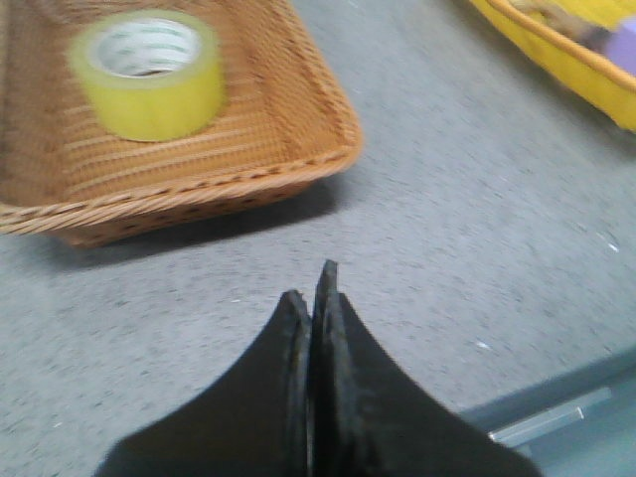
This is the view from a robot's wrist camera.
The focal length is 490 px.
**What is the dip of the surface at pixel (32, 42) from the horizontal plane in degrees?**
Around 68°.

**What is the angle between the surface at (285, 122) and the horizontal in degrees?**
Around 56°.

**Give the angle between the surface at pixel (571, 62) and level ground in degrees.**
Around 58°.

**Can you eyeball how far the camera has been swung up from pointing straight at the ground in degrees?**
Around 36°.

